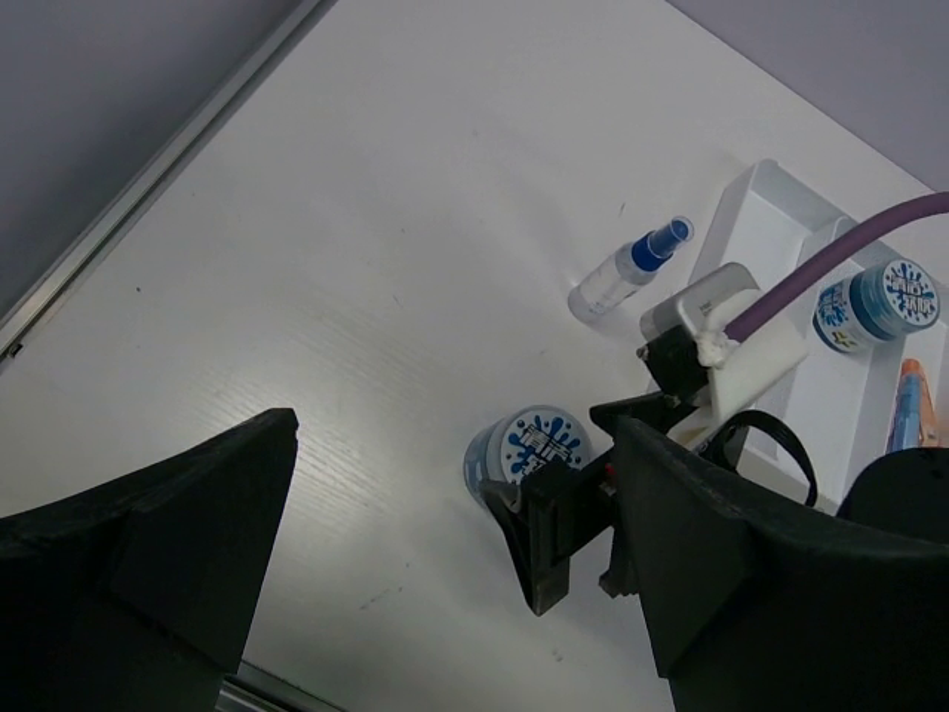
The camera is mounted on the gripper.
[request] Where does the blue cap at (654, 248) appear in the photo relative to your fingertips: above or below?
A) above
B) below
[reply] A
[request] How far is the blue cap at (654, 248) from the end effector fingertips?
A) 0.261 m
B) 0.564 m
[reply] A
